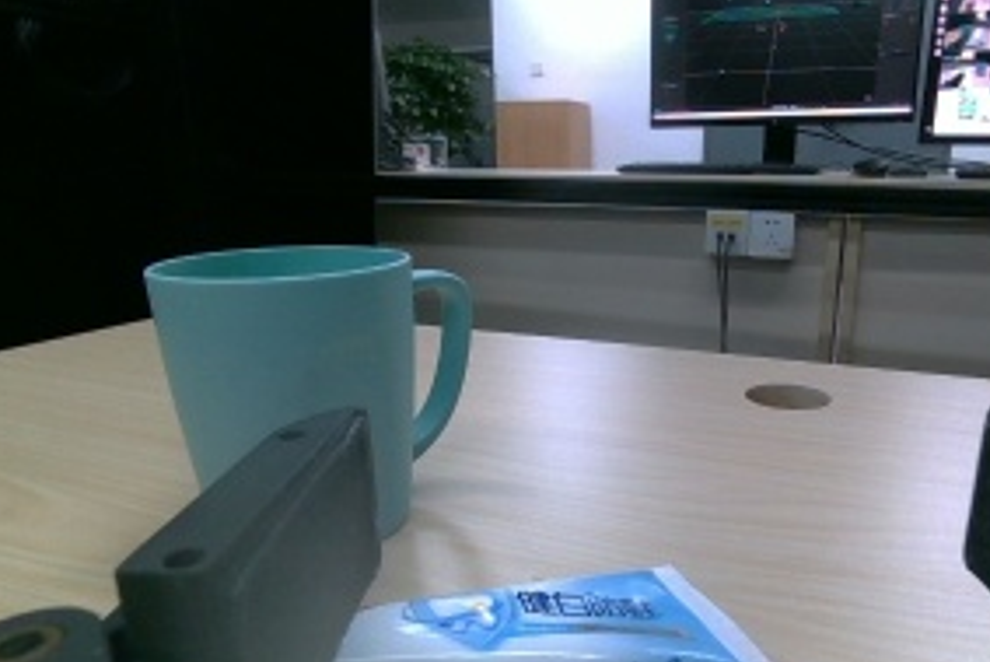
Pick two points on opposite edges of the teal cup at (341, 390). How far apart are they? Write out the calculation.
Real size ≈ 11.1 cm
Opposite edges: (173, 390), (460, 390)
Apparent size = 460 - 173 = 287 px
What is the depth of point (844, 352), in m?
1.486
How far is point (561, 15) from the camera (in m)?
2.676
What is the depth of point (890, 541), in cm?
28.4
